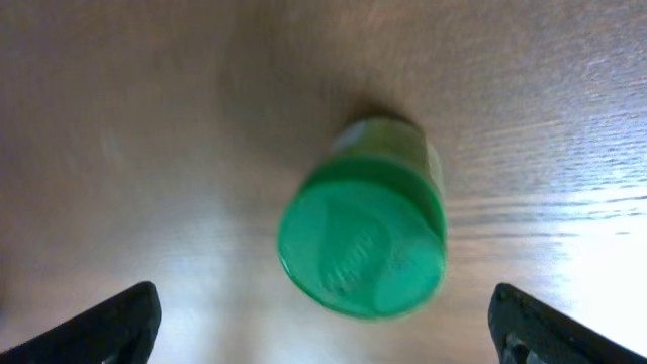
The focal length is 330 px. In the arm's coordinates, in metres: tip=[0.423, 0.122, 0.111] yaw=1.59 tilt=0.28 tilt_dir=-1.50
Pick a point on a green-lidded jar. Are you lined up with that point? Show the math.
Green-lidded jar: at (362, 231)
Where the gripper would land: (344, 239)
Offset right in the picture: about 0.007 m
Offset up in the picture: about 0.005 m
Picture right, in the arm's axes = (cos(yaw), sin(yaw)) = (cos(1.59), sin(1.59)) = (-0.019, 1.000)
Picture up, in the arm's axes = (-sin(yaw), cos(yaw)) = (-1.000, -0.019)
Move = offset right * picture right + offset up * picture up = 0.007 * (-0.019, 1.000) + 0.005 * (-1.000, -0.019) = (-0.005, 0.007) m
Target = tip + move = (0.423, 0.122) + (-0.005, 0.007) = (0.418, 0.129) m
Distance to move = sqrt((-0.005)^2 + 0.007^2) = 0.009 m
Lined up (within 0.02 m)? 0.009 < 0.02, so yes
